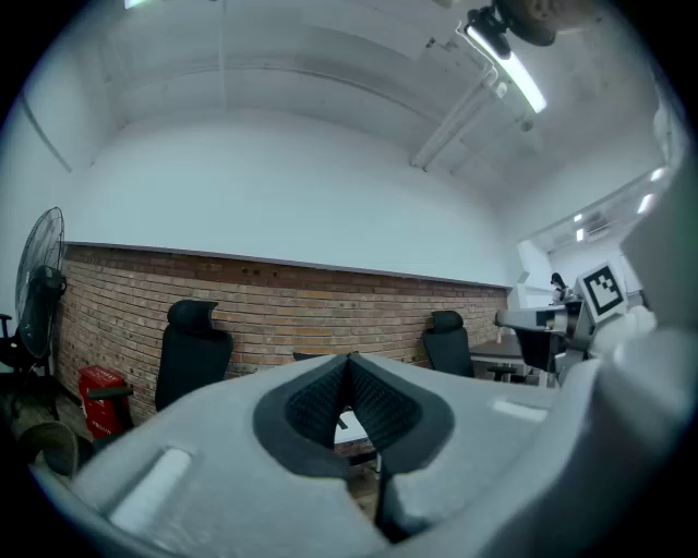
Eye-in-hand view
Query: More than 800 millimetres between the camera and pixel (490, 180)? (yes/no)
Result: yes
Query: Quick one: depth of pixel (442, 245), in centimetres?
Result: Somewhere near 138 centimetres.
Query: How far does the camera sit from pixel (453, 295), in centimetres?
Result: Roughly 149 centimetres.
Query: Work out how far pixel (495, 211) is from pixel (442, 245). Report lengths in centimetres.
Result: Close to 210 centimetres.
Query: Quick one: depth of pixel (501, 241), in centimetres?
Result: Looks like 199 centimetres.
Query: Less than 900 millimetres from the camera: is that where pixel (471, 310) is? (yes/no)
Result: no
